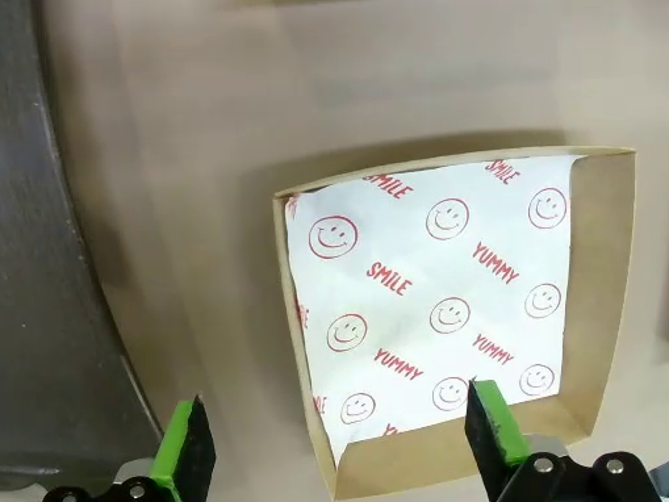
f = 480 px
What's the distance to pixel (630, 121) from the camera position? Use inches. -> That's 6.9 inches.
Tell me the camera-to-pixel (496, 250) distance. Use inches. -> That's 7.5 inches.
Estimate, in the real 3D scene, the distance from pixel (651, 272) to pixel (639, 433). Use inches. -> They're about 4.9 inches apart.
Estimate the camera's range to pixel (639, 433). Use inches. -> 9.9 inches.
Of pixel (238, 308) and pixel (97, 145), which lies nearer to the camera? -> I'd say pixel (97, 145).
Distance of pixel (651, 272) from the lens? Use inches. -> That's 8.0 inches.
